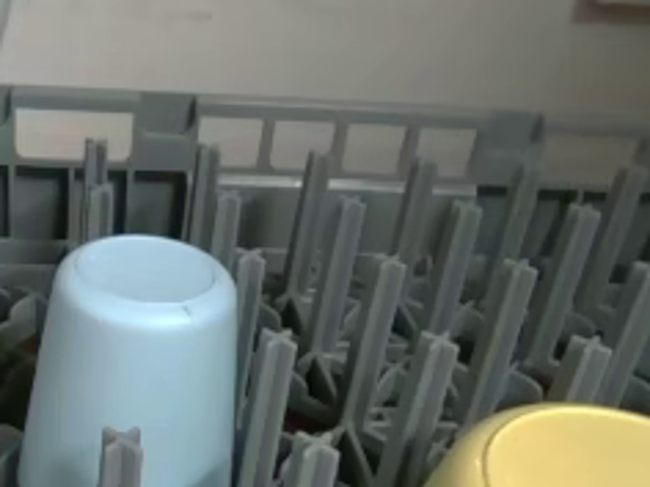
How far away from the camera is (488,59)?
65.9 cm

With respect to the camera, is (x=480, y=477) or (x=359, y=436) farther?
(x=359, y=436)

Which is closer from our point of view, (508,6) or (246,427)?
(246,427)

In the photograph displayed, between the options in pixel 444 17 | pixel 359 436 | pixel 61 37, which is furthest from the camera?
pixel 444 17

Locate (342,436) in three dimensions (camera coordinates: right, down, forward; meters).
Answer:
(0.006, 0.080, 0.379)

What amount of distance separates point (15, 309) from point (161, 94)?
0.139 metres

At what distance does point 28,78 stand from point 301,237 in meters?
0.242

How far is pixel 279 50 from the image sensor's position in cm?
61.8

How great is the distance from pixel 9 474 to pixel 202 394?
9.7 cm

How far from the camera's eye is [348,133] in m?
0.511

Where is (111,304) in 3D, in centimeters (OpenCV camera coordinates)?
(-6.2, 1.8, 25.6)

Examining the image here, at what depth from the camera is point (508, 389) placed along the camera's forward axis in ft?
1.418

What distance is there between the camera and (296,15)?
2.002 ft

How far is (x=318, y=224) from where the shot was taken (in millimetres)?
482

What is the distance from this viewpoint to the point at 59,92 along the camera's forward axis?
0.451m

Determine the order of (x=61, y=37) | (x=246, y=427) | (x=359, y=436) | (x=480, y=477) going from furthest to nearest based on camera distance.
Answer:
1. (x=61, y=37)
2. (x=359, y=436)
3. (x=246, y=427)
4. (x=480, y=477)

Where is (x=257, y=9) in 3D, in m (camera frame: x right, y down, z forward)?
(-0.046, -0.155, 0.602)

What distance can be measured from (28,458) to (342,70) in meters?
0.409

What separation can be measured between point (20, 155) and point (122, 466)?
10.77 inches

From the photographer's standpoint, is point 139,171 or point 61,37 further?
point 61,37

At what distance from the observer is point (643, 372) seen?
47.5cm

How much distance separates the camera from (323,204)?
48.3 centimetres

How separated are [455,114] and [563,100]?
0.199 meters
